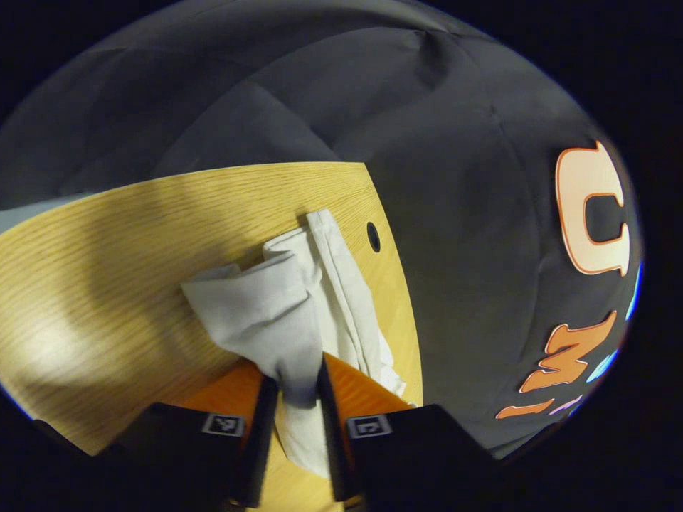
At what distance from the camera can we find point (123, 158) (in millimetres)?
248

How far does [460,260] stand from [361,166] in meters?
0.34

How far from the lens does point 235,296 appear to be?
0.326 ft

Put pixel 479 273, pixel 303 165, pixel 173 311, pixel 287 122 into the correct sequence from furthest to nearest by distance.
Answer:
1. pixel 479 273
2. pixel 287 122
3. pixel 303 165
4. pixel 173 311

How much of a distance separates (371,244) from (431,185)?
23.6 centimetres

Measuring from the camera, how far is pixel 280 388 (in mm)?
96

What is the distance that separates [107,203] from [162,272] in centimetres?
4.6

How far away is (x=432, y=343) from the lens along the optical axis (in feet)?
2.03

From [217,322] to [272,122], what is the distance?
1.252 ft

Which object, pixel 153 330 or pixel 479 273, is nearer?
pixel 153 330

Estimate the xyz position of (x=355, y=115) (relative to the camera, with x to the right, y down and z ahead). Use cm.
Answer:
(4.1, -29.7, 35.2)

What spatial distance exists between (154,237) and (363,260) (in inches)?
10.61

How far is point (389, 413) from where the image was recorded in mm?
66

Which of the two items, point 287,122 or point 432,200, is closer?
point 287,122

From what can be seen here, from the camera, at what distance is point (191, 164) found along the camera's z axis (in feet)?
1.09

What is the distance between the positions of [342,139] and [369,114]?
8.4 cm

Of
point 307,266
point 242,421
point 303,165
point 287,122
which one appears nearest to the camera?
point 242,421

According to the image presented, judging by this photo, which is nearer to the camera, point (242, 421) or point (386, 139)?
point (242, 421)

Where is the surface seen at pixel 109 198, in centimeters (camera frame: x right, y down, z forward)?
(-9.7, -3.0, 5.6)

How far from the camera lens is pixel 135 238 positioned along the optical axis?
0.07 m

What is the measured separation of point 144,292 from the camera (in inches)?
2.73

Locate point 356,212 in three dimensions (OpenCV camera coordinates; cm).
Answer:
(2.4, -7.4, 34.0)

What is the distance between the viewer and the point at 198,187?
105 millimetres
